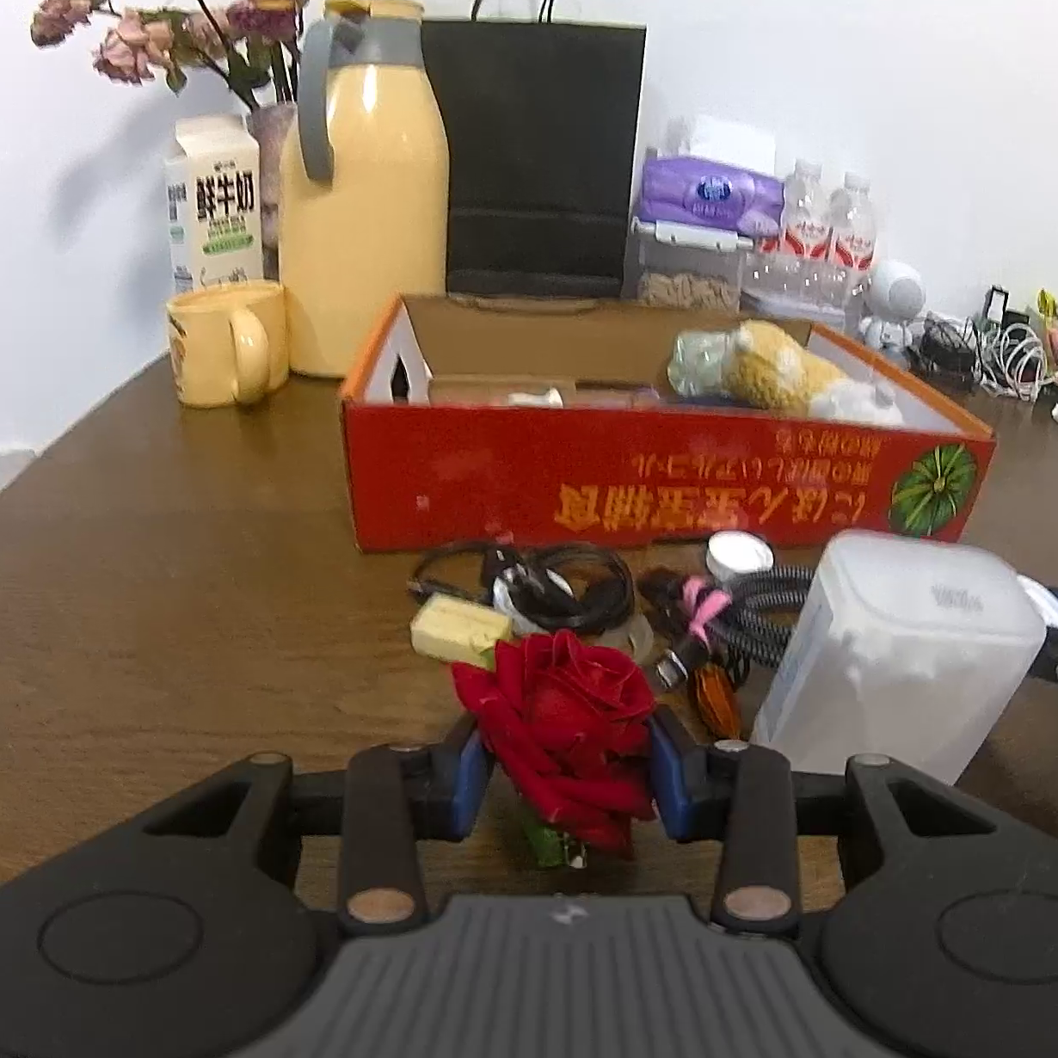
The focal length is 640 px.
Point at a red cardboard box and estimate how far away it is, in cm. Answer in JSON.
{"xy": [617, 468], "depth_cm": 26.3}
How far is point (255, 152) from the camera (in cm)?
43.5
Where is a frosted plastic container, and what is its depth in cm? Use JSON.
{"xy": [913, 643], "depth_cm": 13.0}
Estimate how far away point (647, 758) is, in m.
0.130
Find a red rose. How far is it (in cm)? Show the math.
Position in the image: (559, 709)
Edges: (523, 639), (629, 820)
Apparent size = √((629 - 523)² + (820 - 639)²) = 210 px
Physical size ≈ 4.5 cm
Depth = focal length · physical size / apparent size = 640 · 4.5 / 210 = 13.7 cm
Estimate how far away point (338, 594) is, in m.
0.249
